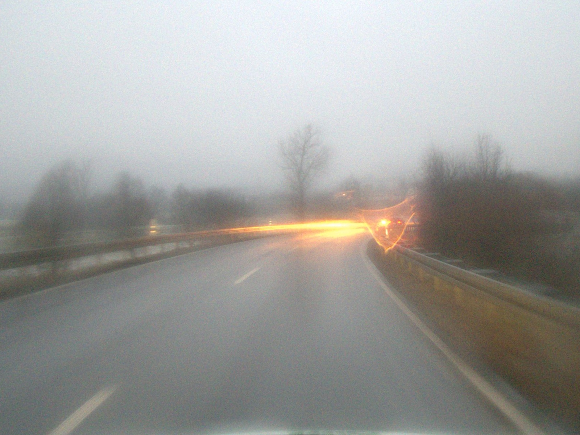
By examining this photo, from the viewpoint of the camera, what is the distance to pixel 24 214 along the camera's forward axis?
3347cm

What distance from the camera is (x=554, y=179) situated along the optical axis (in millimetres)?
23945

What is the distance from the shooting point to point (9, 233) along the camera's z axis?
33.1 meters

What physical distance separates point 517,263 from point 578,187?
12.4ft

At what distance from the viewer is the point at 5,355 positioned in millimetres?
6301

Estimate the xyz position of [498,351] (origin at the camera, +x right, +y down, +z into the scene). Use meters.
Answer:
(2.52, 1.55, 7.04)

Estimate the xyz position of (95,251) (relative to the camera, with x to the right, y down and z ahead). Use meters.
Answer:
(-5.01, 0.83, 15.21)

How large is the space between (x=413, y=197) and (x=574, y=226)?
45.2 feet

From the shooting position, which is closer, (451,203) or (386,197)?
(386,197)

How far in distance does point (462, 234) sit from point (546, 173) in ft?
13.9

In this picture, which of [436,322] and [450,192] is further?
[450,192]

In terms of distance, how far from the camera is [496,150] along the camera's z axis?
130 ft

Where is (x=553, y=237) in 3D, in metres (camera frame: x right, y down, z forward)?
(10.05, 0.73, 22.11)

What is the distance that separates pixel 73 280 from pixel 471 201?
15.9 metres

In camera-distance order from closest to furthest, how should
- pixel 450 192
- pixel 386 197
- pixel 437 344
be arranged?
pixel 437 344, pixel 386 197, pixel 450 192

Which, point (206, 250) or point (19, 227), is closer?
point (206, 250)

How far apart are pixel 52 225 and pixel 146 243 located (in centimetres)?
1670

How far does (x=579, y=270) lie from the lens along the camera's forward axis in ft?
73.3

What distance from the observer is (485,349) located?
710 cm

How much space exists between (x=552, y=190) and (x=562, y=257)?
2.57 metres

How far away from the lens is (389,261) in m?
20.5

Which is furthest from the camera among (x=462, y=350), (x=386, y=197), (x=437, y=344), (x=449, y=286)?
(x=386, y=197)

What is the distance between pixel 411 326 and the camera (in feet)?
27.9
